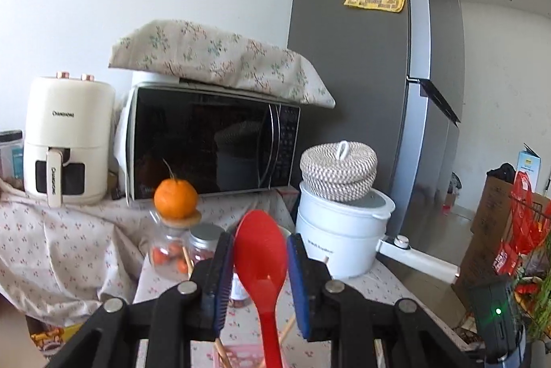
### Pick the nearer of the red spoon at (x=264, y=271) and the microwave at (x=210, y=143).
The closer one is the red spoon.

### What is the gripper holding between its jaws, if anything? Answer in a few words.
A red spoon

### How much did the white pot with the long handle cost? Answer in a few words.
Can't tell from the photo

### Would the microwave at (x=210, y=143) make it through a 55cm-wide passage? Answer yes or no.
Yes

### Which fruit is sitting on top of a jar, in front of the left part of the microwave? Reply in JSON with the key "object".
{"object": "orange"}

